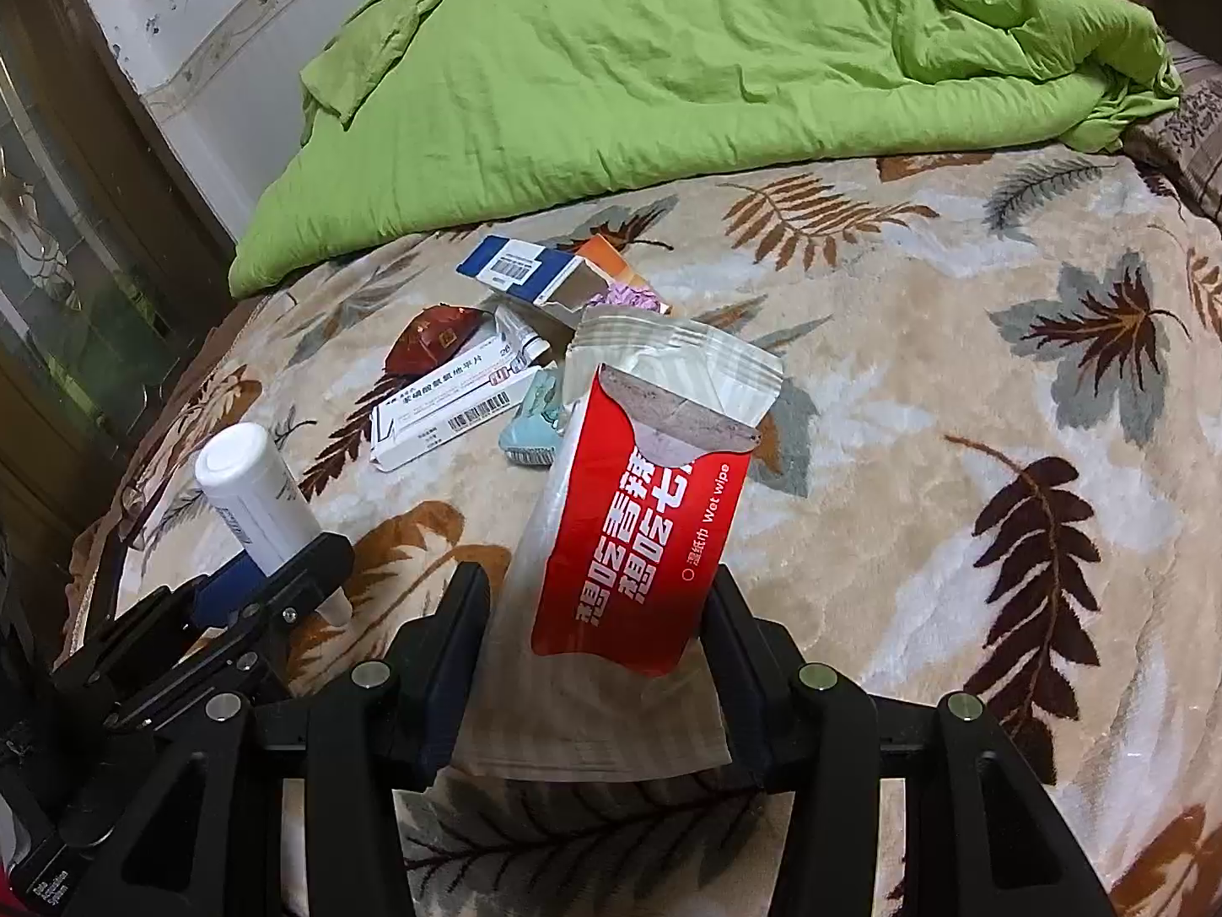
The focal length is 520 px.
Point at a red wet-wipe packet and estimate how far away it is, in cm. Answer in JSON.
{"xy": [657, 472], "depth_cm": 10.7}
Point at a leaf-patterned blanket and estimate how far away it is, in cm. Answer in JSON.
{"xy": [1009, 488], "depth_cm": 15.0}
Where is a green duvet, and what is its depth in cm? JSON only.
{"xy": [694, 16], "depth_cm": 39.2}
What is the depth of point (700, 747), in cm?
10.9
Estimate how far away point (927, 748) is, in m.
0.061
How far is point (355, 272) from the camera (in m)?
0.512
